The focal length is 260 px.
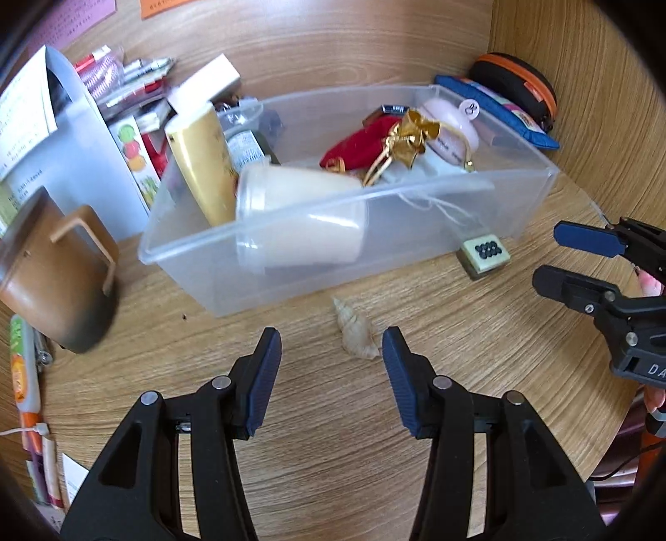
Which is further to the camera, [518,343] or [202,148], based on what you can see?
[518,343]

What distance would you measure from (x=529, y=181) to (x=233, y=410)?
0.190 meters

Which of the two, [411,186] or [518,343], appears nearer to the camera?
[411,186]

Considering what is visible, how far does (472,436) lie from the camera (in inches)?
1.99

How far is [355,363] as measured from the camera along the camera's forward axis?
0.436 feet

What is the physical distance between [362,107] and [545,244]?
216 millimetres

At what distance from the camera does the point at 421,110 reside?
0.168 metres

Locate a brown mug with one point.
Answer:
(58, 271)

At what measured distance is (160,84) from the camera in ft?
0.442

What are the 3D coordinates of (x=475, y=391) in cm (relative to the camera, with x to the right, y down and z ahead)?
(8.1, 7.0, 11.7)

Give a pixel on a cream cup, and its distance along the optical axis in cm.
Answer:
(300, 221), 10.1 cm

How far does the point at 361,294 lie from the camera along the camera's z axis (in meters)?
0.158

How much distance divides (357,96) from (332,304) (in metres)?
0.186

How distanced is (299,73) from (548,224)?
1.115 ft

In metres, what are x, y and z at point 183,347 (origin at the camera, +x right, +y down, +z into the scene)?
(-0.096, 0.050, 0.138)

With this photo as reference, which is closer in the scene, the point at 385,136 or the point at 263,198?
the point at 263,198

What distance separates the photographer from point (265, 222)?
0.095m

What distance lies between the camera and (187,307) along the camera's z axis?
6.08 inches

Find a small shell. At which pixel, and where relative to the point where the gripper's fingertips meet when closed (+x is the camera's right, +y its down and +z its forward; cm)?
(356,333), offset (1.3, 0.1, 0.9)

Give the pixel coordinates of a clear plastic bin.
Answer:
(187, 266)

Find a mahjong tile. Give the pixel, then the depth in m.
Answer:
(485, 252), 0.154 m

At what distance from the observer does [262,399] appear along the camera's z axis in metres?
0.077
